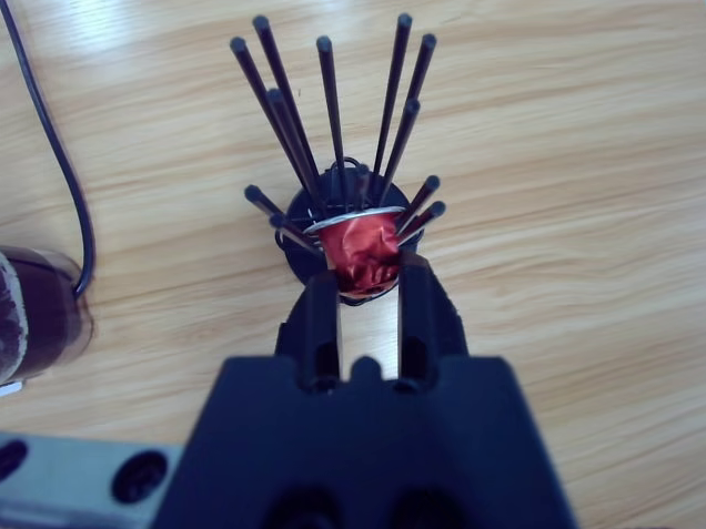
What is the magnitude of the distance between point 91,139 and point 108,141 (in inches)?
0.55

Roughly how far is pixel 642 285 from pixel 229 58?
0.411 meters

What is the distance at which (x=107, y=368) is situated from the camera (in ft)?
0.874

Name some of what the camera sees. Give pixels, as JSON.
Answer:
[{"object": "red capsule", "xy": [362, 250]}, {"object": "rod stand", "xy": [338, 199]}]

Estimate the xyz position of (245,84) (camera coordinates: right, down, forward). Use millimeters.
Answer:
(-89, -150, 285)

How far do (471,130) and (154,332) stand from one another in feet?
1.034

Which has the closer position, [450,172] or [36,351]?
[36,351]

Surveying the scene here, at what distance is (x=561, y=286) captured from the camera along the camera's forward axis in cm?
28.3

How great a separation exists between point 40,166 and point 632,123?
0.514 m

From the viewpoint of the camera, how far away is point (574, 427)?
275mm

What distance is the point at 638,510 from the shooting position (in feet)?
0.887

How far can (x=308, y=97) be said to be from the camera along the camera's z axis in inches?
11.27

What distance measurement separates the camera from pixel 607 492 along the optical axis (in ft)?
0.889

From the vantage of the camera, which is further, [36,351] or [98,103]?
[98,103]

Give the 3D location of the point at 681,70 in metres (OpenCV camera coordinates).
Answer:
(0.315, -0.187, 0.301)

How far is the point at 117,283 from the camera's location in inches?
10.70

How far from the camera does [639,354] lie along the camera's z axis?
281mm
